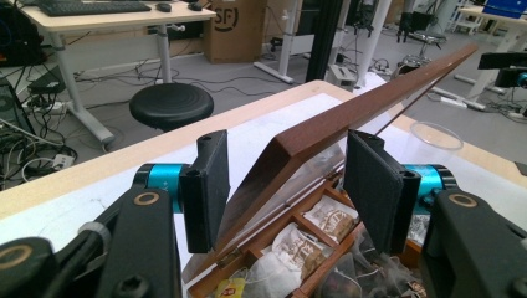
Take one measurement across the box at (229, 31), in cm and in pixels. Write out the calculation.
Actual size ≈ 55.1 cm
Opposite edges: (204, 31), (262, 31)
Size in pixels = 262 − 204 = 58 px
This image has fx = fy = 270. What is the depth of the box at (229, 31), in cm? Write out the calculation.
Depth = focal length × actual size / size in pixels = 270 × 55.1 / 58 = 256.5 cm
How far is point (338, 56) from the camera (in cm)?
288.0
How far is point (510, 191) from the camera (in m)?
0.450
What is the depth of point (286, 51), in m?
2.287
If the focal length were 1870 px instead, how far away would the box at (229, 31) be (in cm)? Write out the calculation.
Depth = focal length × actual size / size in pixels = 1870 × 55.1 / 58 = 1776.5 cm
